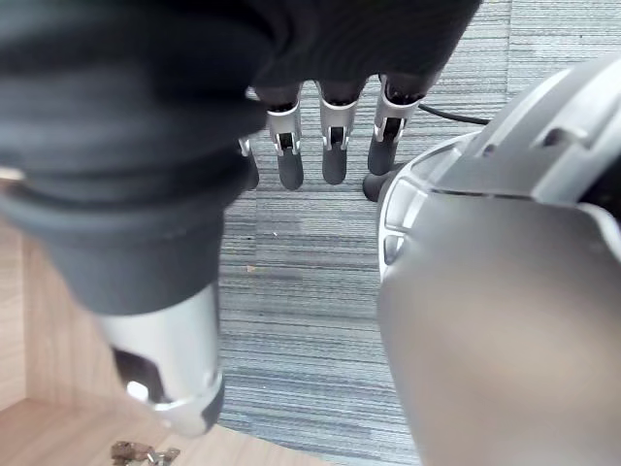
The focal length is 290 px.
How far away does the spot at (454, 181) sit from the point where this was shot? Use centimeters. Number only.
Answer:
14.5
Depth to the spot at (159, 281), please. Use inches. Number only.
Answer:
2.4
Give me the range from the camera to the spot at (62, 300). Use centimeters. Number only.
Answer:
57.7
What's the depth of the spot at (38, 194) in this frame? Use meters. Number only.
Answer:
0.048
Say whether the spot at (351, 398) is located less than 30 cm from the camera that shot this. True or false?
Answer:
false
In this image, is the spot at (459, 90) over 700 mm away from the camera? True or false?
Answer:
false
